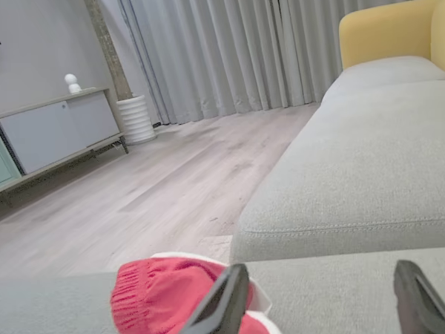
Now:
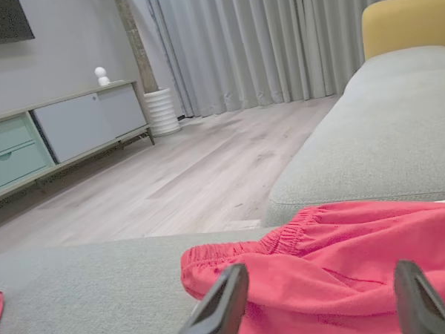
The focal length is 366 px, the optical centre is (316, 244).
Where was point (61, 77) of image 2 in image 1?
[29, 84]
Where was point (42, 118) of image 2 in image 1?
[7, 128]
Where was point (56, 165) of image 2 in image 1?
[23, 176]
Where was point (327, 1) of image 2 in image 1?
[304, 9]
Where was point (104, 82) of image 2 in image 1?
[74, 89]
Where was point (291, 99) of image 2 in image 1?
[269, 107]
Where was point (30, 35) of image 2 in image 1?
out of view
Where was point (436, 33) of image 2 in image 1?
[412, 43]
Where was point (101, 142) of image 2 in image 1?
[71, 151]
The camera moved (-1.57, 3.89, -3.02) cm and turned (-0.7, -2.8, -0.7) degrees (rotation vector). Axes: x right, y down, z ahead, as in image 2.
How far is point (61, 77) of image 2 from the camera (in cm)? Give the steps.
Match in image 1: (29, 84)
Lens distortion: too large to triangulate
Depth ≈ 251.0 cm
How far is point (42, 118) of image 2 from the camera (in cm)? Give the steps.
Match in image 1: (7, 128)
Lens distortion: too large to triangulate
Depth ≈ 200.4 cm
